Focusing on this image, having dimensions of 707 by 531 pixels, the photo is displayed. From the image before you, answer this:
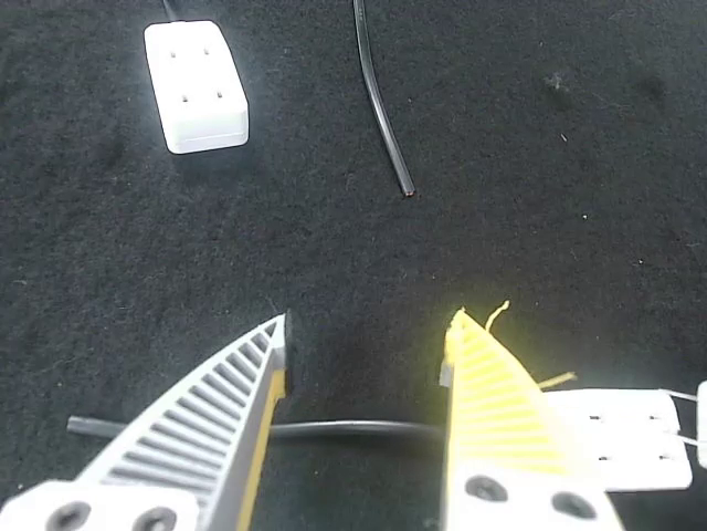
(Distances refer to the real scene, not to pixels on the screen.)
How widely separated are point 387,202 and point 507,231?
5.1 centimetres

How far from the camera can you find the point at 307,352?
168 millimetres

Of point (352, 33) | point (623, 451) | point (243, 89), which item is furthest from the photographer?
point (352, 33)

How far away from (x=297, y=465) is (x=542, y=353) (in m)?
0.097

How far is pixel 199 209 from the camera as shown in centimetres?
18.3

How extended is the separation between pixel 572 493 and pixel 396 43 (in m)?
0.215

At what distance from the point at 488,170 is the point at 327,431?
128 millimetres

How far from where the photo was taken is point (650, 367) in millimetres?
190

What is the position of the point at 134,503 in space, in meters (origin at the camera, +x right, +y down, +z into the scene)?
(-0.030, 0.036, 0.074)

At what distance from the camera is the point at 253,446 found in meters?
0.105

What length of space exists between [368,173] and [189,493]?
14.9 centimetres

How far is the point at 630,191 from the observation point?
0.226 m

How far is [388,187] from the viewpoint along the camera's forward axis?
20.3 cm

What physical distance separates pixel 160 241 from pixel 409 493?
0.381 feet

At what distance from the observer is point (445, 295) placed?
0.187 metres

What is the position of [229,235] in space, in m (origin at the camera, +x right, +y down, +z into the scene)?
(-0.040, -0.008, 0.181)

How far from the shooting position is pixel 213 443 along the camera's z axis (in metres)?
0.094

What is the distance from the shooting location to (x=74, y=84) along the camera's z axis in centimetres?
19.5

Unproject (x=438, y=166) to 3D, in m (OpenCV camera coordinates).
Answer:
(0.041, -0.039, 0.212)

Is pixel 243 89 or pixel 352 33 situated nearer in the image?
pixel 243 89

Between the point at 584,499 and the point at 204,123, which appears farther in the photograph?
the point at 204,123

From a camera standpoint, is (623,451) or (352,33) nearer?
(623,451)

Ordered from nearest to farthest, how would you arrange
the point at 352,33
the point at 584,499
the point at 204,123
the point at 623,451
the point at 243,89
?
the point at 584,499
the point at 623,451
the point at 204,123
the point at 243,89
the point at 352,33
